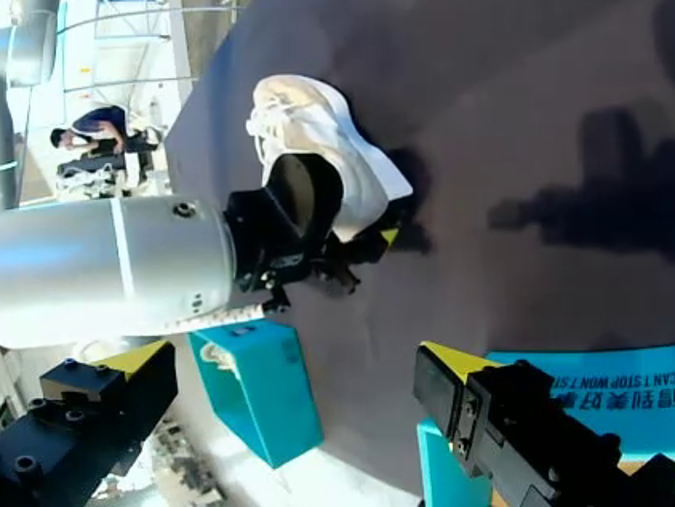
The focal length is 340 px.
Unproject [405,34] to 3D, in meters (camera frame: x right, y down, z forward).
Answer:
(0.085, -0.244, 0.321)

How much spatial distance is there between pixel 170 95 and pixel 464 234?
3169 mm

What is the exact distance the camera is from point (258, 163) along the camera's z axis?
62.2 cm

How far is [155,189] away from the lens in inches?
60.55

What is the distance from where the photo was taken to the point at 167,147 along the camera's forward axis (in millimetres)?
1093

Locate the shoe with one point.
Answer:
(315, 149)

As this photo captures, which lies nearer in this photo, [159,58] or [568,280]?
[568,280]

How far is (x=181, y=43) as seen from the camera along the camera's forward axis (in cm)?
249.7

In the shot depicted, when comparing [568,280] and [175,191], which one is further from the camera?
[175,191]

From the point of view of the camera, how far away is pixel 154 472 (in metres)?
7.538

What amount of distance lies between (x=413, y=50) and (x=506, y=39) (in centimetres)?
11.3

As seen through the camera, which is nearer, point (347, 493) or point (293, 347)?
point (293, 347)

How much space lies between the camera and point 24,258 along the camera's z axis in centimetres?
13.4

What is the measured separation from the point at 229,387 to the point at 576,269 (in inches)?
36.18

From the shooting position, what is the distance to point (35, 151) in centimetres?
368.2

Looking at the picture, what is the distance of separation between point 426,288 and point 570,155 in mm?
227

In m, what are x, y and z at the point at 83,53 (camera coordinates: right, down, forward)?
(-2.745, -2.163, 2.440)

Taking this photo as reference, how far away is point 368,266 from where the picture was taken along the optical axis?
1.532ft
